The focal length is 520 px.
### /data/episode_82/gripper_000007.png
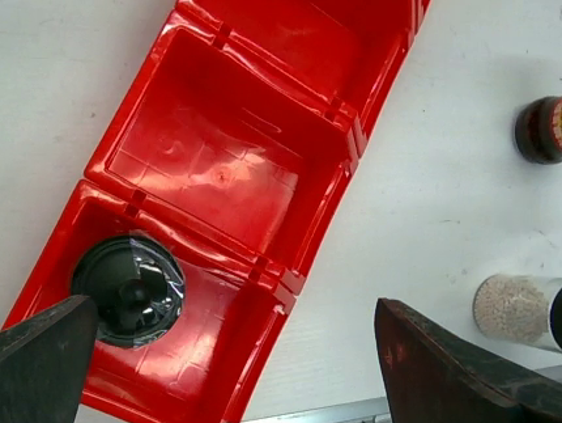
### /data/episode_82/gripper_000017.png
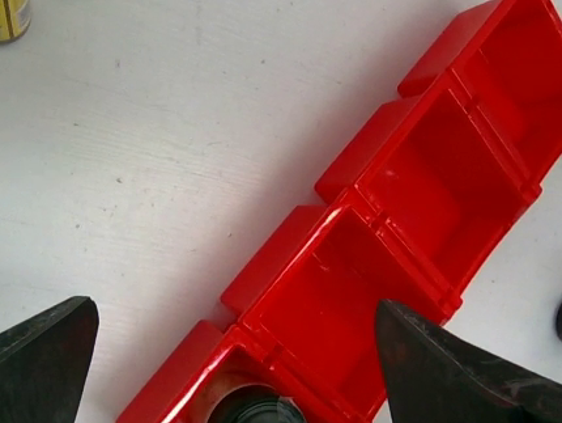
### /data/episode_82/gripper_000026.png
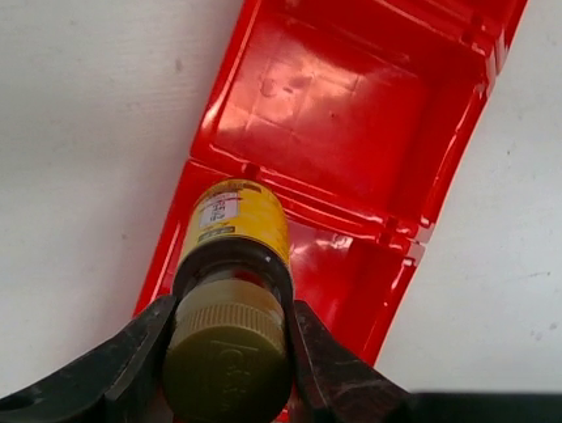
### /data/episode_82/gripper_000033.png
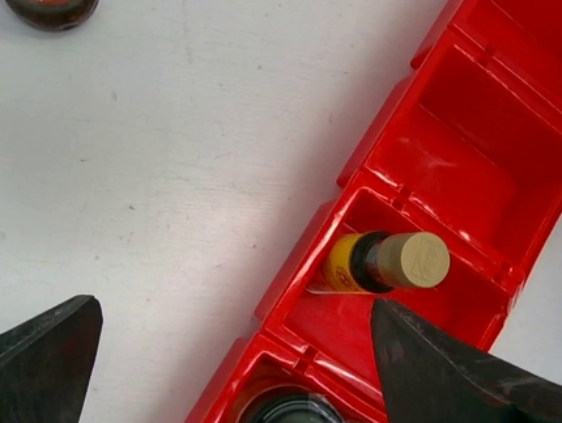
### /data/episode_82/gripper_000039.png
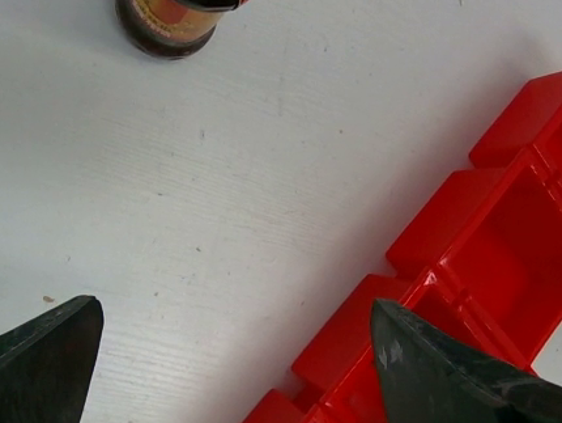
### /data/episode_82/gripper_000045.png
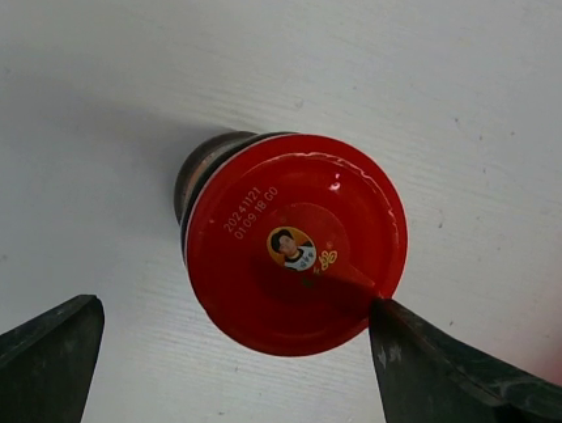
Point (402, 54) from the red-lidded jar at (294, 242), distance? Roughly 17.5 cm in a straight line.
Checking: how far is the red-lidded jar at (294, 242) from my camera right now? I'd say 15.3 cm.
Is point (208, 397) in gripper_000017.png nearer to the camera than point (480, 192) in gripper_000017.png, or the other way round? Looks like point (208, 397) in gripper_000017.png.
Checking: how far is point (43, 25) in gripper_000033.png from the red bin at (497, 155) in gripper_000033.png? Around 36.3 cm, point to point.
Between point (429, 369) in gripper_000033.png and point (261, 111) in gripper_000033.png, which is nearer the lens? Pretty sure it's point (429, 369) in gripper_000033.png.
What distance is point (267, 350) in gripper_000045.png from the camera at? About 15.8 cm from the camera.
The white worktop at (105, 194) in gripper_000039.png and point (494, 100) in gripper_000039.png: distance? Close to 35.0 cm.
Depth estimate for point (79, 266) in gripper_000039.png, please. It's about 33.3 cm away.
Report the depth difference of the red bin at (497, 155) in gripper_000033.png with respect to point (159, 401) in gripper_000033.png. By about 8.4 cm.
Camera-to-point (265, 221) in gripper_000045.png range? It's roughly 15.0 cm from the lens.
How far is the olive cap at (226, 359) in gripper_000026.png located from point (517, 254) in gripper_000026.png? About 37.5 cm.
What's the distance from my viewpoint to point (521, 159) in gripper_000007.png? About 53.4 cm.
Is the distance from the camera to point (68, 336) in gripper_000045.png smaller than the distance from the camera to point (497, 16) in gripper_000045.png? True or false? True.
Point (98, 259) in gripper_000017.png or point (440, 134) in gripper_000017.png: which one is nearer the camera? Point (98, 259) in gripper_000017.png, I think.
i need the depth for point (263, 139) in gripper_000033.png Depth: 40.1 cm.
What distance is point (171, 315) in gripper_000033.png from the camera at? Its depth is about 36.6 cm.
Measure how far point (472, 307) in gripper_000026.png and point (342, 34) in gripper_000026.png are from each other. It comes to 23.6 cm.
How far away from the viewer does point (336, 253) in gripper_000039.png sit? Point (336, 253) in gripper_000039.png sits about 41.3 cm away.
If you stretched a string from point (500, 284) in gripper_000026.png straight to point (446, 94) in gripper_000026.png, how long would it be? Just about 16.4 cm.
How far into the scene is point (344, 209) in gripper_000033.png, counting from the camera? Its depth is about 32.9 cm.
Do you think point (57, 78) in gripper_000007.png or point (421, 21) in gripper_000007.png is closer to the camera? Point (57, 78) in gripper_000007.png is closer.
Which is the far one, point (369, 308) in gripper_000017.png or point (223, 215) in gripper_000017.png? Point (369, 308) in gripper_000017.png is further away.
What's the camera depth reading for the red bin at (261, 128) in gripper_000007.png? Its depth is about 41.2 cm.
